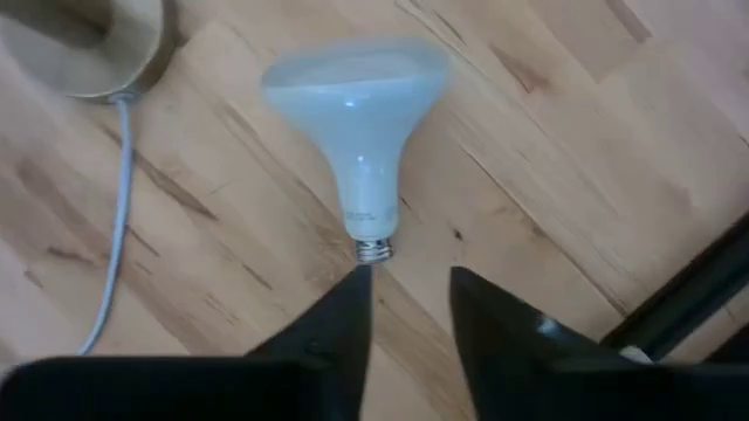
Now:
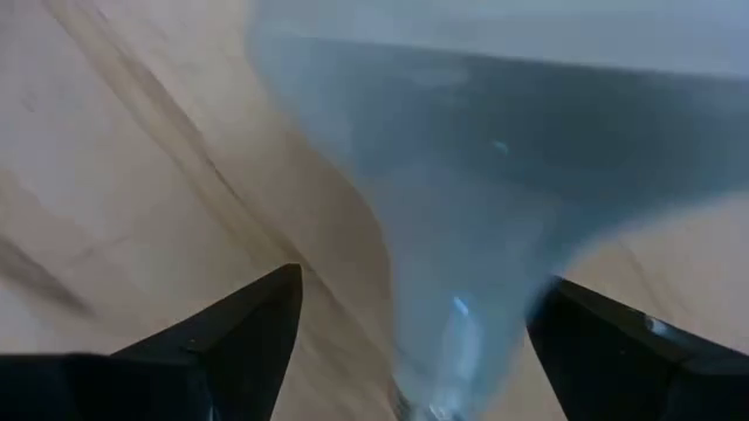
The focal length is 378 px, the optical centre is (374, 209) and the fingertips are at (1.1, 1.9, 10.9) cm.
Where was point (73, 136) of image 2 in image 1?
[204, 139]
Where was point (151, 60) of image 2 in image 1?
[232, 102]
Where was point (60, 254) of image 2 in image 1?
[203, 192]
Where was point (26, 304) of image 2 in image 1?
[188, 216]
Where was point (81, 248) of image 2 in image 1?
[211, 189]
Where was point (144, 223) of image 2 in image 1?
[236, 176]
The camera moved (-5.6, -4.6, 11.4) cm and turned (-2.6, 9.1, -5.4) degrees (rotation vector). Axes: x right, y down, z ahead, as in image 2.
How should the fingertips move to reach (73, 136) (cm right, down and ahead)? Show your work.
Match in image 1: (204, 139)
Lens distortion: small
Without the rotation = (204, 139) rotated by (2.6, -9.1, 5.4) degrees = (132, 94)
Shift in x = 132 − 73 = 59 px
Pixels from centre = 132 − 374 = -242 px
Depth = (focal length × move right − pixels from centre × move ahead) ÷ shift = (378 × (-5.6) − (-242) × 11.4) ÷ 59 = (-2116.8 − (-2758.8)) ÷ 59 = 642 ÷ 59 = 10.9 cm
Right of the camera = (x − centre x) × depth ÷ focal length = (73 − 374) × 10.9 ÷ 378 = -8.7 cm
Down from the camera = (y − centre y) × depth ÷ focal length = (136 − 209) × 10.9 ÷ 378 = -2.1 cm
Offset = (right, down, depth) − fingertips = (-8.7, -2.1, 10.9) − (1.1, 1.9, 10.9) = (-9.8, -4.0, 0.0) cm
Would the fingertips close on that exact spot? no
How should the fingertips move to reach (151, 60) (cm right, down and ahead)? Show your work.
Match in image 1: (232, 102)
Lens distortion: small, but there's too little parallax to triangulate reliably
Estimated depth ≈ 10.3 cm
Right of the camera = (x − centre x) × depth ÷ focal length = (151 − 374) × 10.3 ÷ 378 = -6.1 cm
Down from the camera = (y − centre y) × depth ÷ focal length = (60 − 209) × 10.3 ÷ 378 = -4.1 cm
Offset = (right, down, depth) − fingertips = (-6.1, -4.1, 10.3) − (1.1, 1.9, 10.9) = (-7.2, -6.0, -0.6) cm
Would the fingertips close on that exact spot? no
